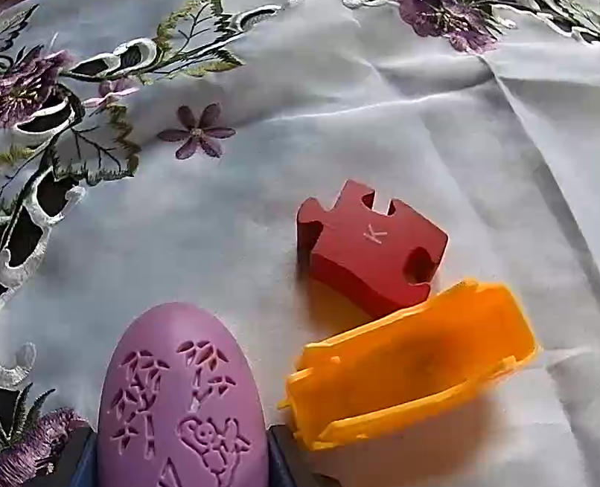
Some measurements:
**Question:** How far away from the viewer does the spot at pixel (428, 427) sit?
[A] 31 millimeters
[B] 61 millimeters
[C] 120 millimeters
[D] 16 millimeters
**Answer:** C

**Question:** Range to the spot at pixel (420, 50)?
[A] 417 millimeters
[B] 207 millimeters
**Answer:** B

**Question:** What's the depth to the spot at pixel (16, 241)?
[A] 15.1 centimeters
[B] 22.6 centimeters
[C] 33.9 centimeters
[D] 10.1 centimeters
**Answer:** A

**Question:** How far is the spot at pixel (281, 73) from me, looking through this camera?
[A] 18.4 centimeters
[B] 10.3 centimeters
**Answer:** A

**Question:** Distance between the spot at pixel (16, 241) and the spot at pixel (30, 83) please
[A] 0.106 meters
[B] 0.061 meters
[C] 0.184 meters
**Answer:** A

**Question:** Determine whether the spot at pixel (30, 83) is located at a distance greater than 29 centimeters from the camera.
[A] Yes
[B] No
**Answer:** B

